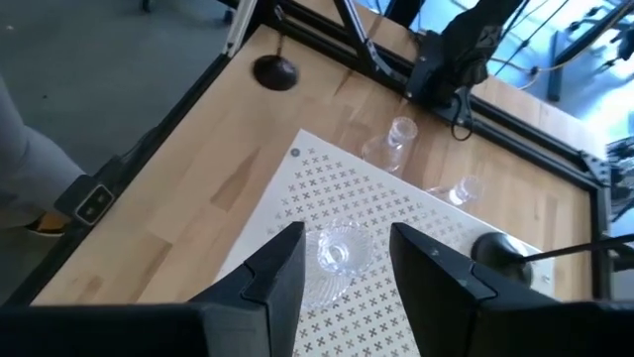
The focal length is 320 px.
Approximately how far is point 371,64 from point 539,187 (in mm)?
396

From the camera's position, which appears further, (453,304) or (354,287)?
(354,287)

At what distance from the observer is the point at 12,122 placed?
0.691m

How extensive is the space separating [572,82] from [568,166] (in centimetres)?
220.5

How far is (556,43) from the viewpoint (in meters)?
2.418

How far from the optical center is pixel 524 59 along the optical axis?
7.393 feet

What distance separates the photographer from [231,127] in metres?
0.502

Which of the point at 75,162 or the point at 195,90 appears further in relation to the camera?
the point at 75,162

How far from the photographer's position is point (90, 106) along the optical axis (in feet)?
4.367

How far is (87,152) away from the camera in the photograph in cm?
125.2

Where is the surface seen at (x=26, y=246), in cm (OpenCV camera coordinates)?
(-100.6, 23.1, 107.7)

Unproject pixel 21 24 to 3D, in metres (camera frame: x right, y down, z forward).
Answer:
(-1.334, -0.679, 1.409)

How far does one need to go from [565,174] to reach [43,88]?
1810 millimetres

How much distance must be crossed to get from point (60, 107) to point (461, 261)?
1676mm

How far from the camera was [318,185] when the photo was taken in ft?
1.062

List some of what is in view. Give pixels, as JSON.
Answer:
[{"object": "clear glass holder", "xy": [340, 251]}]

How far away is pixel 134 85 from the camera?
1.417 meters
